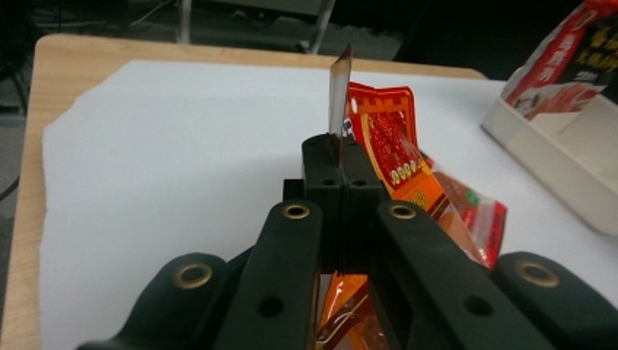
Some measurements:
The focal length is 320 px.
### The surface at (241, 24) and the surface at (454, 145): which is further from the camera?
surface at (241, 24)

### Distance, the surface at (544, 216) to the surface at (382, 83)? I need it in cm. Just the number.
27.2

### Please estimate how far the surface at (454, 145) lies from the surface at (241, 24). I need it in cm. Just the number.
192.3

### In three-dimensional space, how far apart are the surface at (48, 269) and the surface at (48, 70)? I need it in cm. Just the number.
22.8

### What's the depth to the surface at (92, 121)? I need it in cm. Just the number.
25.5

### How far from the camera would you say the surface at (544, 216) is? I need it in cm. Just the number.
36.9

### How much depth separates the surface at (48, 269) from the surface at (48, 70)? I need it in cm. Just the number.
12.9

